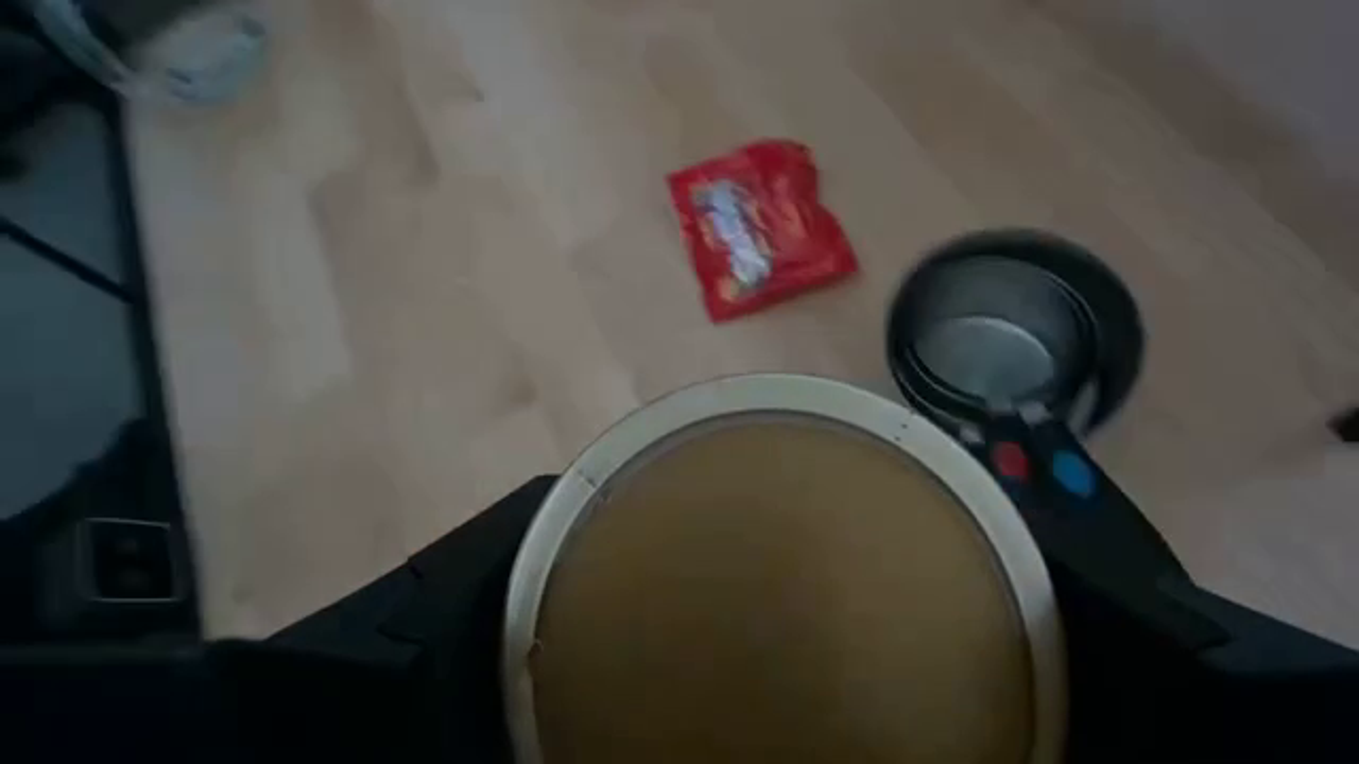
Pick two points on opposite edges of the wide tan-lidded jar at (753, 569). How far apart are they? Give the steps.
Real size: about 5.7 cm
Opposite edges: (514, 569), (1043, 569)
Size in the image = 1043 - 514 = 529 px
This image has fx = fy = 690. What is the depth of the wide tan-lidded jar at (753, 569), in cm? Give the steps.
Depth = focal length * real size / size in the image = 690 * 5.7 / 529 = 7.4 cm
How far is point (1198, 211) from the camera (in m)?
0.281
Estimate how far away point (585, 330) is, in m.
0.340
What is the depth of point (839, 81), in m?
0.348
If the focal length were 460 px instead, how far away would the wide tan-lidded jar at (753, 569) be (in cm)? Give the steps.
Depth = focal length * real size / size in the image = 460 * 5.7 / 529 = 5.0 cm
